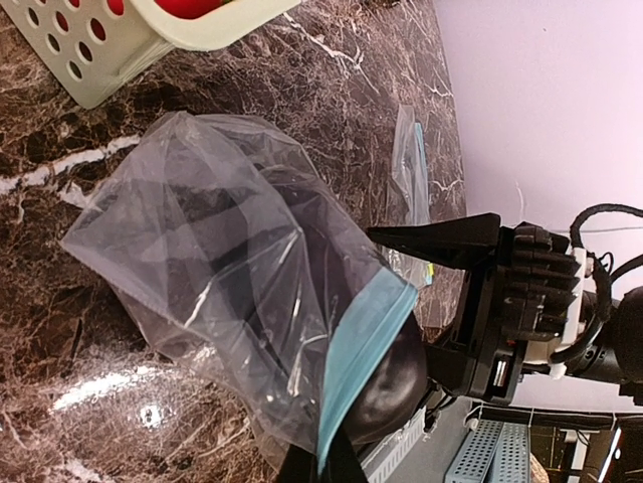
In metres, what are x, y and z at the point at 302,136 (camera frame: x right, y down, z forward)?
(-0.007, -0.075, 0.235)

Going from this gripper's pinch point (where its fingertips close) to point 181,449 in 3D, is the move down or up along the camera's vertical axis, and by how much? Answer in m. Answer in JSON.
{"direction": "down", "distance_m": 0.055}

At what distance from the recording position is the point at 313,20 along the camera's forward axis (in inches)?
9.80

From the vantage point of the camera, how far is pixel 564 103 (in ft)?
1.731

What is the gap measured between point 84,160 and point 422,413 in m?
0.475

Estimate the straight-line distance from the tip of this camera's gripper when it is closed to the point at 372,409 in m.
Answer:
0.016

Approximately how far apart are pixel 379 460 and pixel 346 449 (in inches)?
12.66

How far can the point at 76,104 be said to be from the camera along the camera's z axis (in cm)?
11.6

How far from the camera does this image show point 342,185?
0.274m

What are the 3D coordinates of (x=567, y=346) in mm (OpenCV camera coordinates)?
(145, 59, 153)

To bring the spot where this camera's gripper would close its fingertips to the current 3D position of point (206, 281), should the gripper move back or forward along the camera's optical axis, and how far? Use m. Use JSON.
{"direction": "forward", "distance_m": 0.046}

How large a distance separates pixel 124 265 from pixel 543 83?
0.771m

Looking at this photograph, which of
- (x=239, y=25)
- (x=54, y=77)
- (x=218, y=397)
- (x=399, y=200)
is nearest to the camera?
(x=239, y=25)

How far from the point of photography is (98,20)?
71 millimetres

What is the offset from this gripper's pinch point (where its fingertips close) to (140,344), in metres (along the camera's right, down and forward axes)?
(-0.082, -0.007, 0.048)

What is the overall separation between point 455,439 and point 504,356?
0.598 m

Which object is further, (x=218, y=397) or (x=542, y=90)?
(x=542, y=90)

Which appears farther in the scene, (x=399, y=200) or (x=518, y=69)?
(x=518, y=69)

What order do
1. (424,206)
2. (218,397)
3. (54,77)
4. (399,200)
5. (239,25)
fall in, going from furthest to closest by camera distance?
(424,206)
(399,200)
(218,397)
(54,77)
(239,25)

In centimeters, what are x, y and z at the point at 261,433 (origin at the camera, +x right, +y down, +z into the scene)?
(-3.3, 12.1, 19.6)

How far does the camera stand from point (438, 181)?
47.8cm

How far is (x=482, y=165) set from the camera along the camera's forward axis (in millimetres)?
653

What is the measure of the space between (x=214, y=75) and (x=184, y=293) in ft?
0.399

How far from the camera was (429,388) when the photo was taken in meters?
0.445

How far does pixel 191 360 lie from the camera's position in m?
0.156

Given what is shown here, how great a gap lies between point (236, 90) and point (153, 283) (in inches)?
4.85

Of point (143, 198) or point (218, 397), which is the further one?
point (218, 397)
